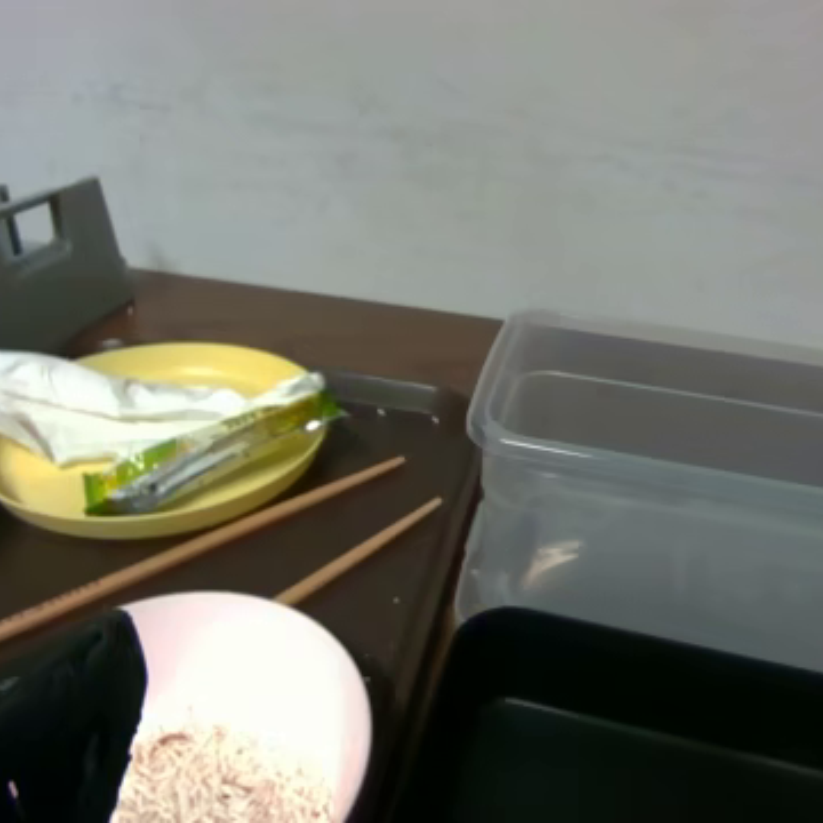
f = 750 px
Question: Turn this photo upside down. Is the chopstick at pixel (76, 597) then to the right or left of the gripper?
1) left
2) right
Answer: 2)

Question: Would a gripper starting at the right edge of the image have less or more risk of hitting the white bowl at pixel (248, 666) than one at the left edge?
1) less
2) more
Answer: 1)

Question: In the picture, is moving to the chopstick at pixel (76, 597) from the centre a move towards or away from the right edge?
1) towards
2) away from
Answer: 2)

